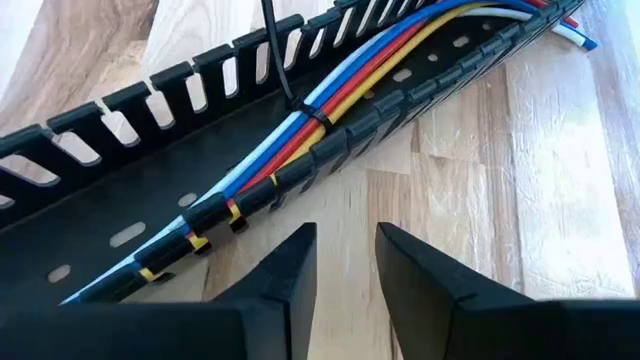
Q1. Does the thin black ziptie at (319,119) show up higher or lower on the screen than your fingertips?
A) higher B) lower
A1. A) higher

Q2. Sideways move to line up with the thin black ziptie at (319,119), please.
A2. Left 11mm

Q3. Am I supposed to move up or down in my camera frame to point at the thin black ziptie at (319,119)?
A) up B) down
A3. A) up

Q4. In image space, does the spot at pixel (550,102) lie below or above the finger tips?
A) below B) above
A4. B) above

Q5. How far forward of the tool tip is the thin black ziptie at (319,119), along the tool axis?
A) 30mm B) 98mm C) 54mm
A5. A) 30mm

